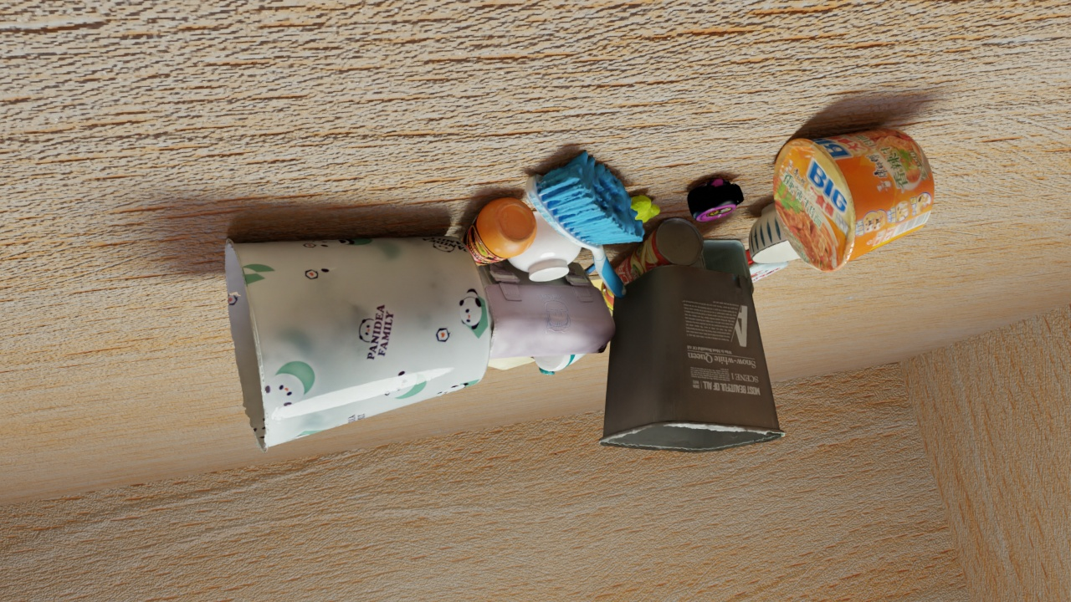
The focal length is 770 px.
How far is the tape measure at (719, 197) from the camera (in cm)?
91.9
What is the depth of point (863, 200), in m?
0.787
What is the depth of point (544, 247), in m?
0.918
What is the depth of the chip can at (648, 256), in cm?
110.3
